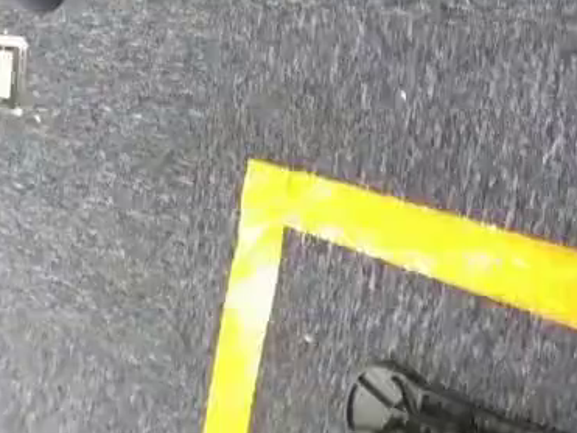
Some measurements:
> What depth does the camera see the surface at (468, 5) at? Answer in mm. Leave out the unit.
531
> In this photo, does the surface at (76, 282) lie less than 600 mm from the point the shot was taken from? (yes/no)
No.
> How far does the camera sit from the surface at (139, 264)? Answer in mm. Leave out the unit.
708
